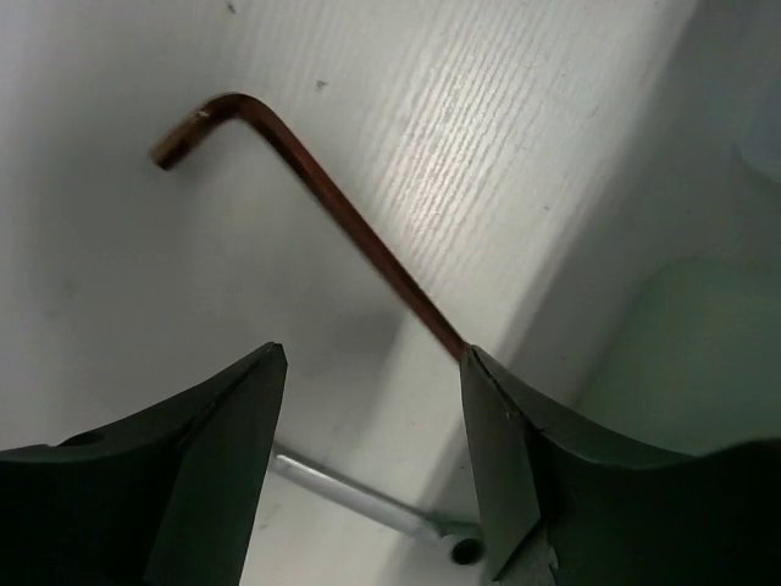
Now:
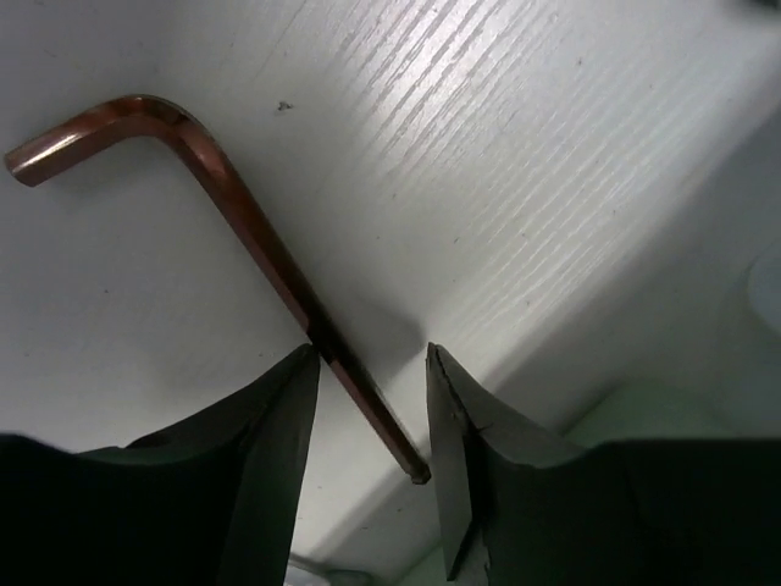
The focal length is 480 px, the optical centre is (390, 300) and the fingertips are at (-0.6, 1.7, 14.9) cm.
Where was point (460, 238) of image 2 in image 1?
[472, 162]
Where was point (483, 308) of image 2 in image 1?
[510, 219]
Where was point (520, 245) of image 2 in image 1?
[524, 159]
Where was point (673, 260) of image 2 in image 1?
[662, 146]
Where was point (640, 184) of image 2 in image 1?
[606, 90]
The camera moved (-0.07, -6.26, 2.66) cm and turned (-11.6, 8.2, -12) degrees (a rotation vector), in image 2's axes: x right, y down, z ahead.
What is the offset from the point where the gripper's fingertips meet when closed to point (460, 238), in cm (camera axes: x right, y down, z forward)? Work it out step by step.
Same point in image 1: (472, 162)
Lens distortion: small
Corrected for the turn = (472, 162) rotated by (11.6, -8.2, 12) degrees = (445, 68)
Shift in y = 68 - 238 = -170 px
Pixels from centre = 68 - 300 = -232 px
Depth = (focal length * move down - pixels from centre * move ahead) / shift = (480 * (-6.26) - (-232) * 2.66) / (-170) = (-3004.8 - (-617.12)) / (-170) = -2387.68 / (-170) = 14.0 cm
Right of the camera = (x - centre x) * depth / focal length = (460 - 390) * 14.0 / 480 = 2.0 cm
Down from the camera = (y - centre y) * depth / focal length = (238 - 300) * 14.0 / 480 = -1.8 cm
Offset = (right, down, depth) - fingertips = (2.0, -1.8, 14.0) - (-0.6, 1.7, 14.9) = (2.6, -3.5, -0.9) cm
Between the fingers? no
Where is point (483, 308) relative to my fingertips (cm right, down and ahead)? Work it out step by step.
Same point in image 1: (510, 219)
Lens distortion: small
Corrected for the turn = (510, 219) rotated by (11.6, -8.2, 12) degrees = (468, 139)
Shift in y = 139 - 308 = -169 px
Pixels from centre = 139 - 300 = -161 px
Depth = (focal length * move down - pixels from centre * move ahead) / shift = (480 * (-6.26) - (-161) * 2.66) / (-169) = (-3004.8 - (-428.26)) / (-169) = -2576.54 / (-169) = 15.2 cm
Right of the camera = (x - centre x) * depth / focal length = (483 - 390) * 15.2 / 480 = 2.9 cm
Down from the camera = (y - centre y) * depth / focal length = (308 - 300) * 15.2 / 480 = 0.3 cm
Offset = (right, down, depth) - fingertips = (2.9, 0.3, 15.2) - (-0.6, 1.7, 14.9) = (3.5, -1.4, 0.3) cm
Between the fingers? maybe
